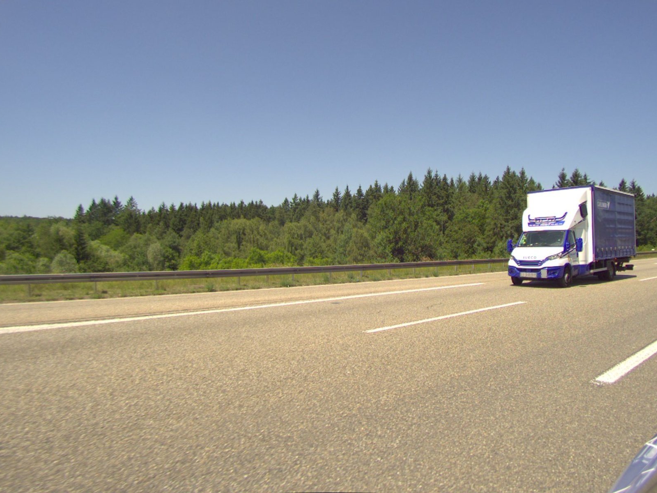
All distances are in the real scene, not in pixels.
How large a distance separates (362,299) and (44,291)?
11214 mm

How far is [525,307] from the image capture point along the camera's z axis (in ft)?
31.4

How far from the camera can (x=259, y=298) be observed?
11.7m

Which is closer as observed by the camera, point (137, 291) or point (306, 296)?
point (306, 296)

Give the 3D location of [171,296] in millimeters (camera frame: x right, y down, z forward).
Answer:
(-5171, 1575, 13432)

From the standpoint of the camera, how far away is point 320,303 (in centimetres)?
1053

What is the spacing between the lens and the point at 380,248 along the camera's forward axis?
76188 millimetres

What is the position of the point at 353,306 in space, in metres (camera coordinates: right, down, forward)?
(0.60, 1.38, 9.76)

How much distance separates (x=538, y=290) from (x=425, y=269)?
1124 centimetres

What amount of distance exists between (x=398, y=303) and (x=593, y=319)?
4.13m

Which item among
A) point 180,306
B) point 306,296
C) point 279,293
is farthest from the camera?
point 279,293

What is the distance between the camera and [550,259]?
583 inches

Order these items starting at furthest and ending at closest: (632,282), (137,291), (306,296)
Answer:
1. (632,282)
2. (137,291)
3. (306,296)

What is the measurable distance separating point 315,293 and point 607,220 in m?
12.9

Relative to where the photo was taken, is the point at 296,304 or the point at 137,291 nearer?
the point at 296,304

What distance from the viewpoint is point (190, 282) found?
17.3 meters

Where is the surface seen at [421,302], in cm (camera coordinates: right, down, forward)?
(242, 140, 1057)

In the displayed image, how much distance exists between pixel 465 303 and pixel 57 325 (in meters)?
8.92

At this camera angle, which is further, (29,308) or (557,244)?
(557,244)

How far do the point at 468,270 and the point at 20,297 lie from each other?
2204 cm

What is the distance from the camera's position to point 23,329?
7.18 m

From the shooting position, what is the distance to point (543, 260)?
15.0 metres

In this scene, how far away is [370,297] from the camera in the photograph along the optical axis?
457 inches
